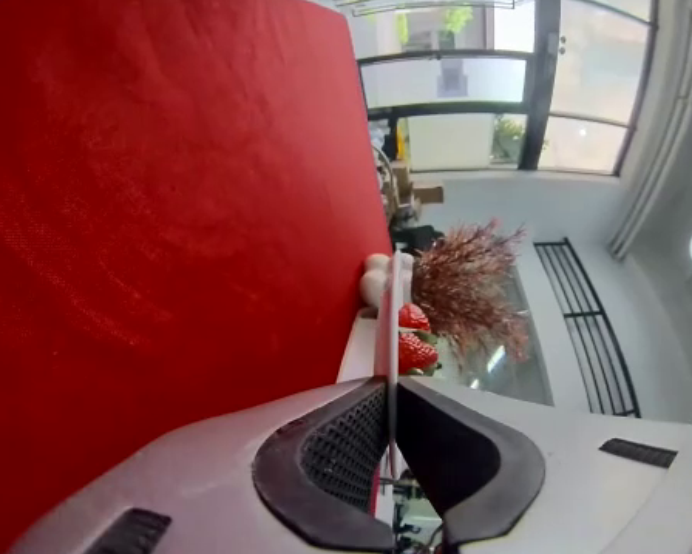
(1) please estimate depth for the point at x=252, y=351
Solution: about 0.15m
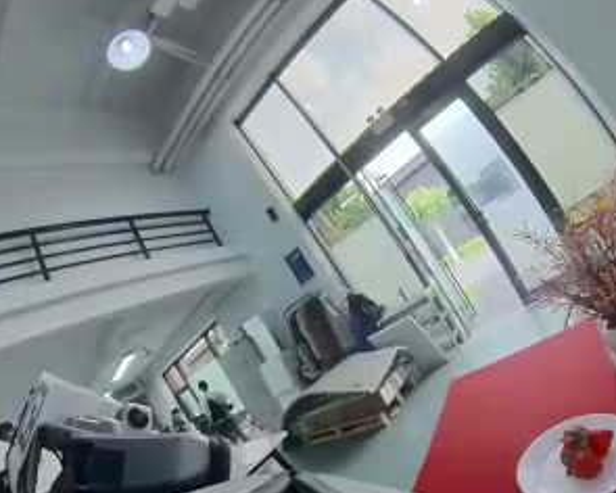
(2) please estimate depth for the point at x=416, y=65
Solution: about 3.57m
